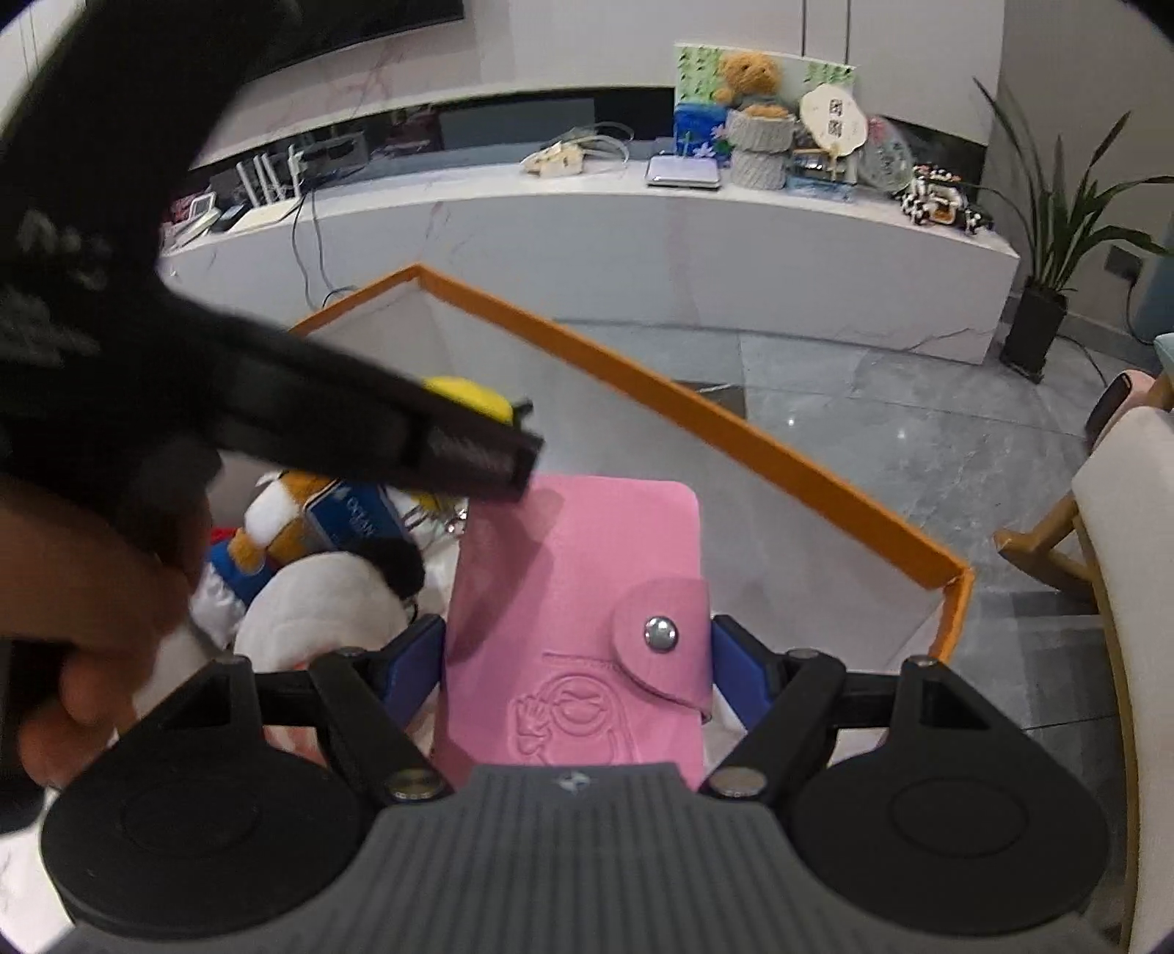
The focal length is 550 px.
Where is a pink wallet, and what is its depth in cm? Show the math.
Pixel: (580, 610)
Edges: (447, 630), (709, 630)
Span in pixels = 709 − 447 = 262 px
Real span ≈ 6.3 cm
Depth = focal length × real span / span in pixels = 550 × 6.3 / 262 = 13.2 cm
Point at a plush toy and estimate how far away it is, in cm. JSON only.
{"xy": [308, 595], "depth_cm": 19.0}
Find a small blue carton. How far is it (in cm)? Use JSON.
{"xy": [352, 514], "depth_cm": 24.0}
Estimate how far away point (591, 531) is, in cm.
14.1
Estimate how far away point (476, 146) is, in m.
1.165
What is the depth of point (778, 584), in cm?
19.9
